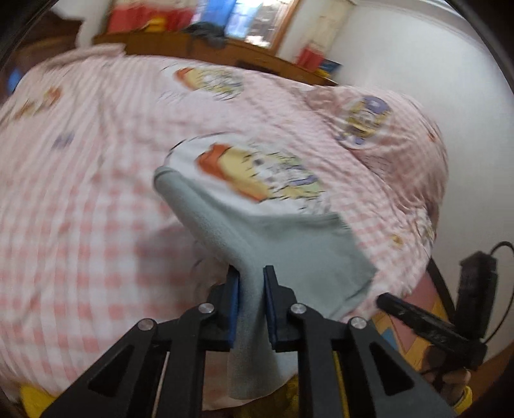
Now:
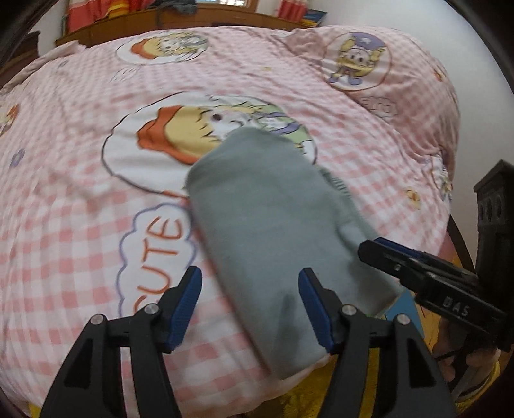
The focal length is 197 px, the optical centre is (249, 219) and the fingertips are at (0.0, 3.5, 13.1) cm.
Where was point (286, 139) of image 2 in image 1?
[308, 189]
